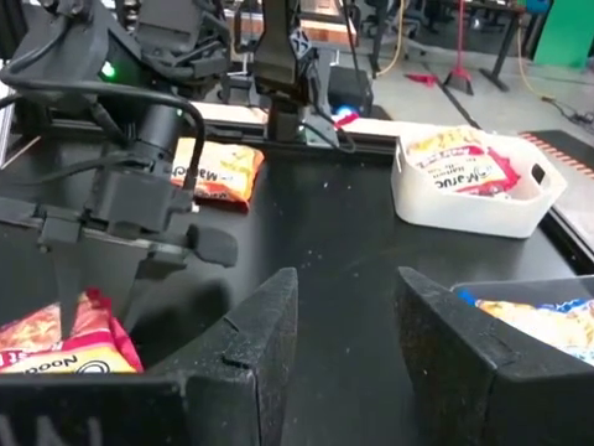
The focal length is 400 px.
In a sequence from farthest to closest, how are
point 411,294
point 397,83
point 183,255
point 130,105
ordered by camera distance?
point 397,83 > point 183,255 > point 130,105 > point 411,294

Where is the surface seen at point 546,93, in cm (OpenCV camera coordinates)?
(244.4, -126.7, 379.0)

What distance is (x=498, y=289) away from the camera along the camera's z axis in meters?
0.311

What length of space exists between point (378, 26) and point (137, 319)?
13.950 feet

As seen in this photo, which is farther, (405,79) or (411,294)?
(405,79)

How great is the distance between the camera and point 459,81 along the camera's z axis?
3.750 meters

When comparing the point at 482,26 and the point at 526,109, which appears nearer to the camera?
the point at 526,109

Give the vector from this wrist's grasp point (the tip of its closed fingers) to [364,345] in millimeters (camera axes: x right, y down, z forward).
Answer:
(43, 89, 242)

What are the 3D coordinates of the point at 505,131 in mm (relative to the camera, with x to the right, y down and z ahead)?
(1580, -689, 2957)

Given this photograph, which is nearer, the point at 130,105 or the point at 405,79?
the point at 130,105

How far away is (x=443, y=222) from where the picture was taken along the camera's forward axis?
0.490 meters

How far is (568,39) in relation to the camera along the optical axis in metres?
4.168

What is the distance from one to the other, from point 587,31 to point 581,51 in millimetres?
201

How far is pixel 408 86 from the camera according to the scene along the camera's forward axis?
11.771 ft

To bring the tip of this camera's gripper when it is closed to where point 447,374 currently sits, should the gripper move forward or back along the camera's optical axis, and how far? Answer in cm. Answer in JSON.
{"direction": "back", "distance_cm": 3.6}

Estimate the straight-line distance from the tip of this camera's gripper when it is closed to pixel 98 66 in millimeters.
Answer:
238

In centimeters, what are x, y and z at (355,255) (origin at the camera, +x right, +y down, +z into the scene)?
(6.6, 3.6, 44.6)

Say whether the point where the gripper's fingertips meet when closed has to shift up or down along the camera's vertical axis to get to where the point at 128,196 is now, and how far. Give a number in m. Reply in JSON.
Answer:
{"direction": "up", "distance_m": 0.035}

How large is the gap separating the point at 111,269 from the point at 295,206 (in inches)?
8.70

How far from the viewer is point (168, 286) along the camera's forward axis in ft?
1.263

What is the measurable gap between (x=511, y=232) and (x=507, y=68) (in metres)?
4.795

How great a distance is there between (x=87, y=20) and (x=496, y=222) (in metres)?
0.456

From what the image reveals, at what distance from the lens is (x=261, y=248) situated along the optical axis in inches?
17.40

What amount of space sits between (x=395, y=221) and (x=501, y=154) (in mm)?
196

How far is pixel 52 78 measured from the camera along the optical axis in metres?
0.251

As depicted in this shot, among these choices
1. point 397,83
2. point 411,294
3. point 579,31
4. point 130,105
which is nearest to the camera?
point 411,294

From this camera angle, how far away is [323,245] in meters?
0.455
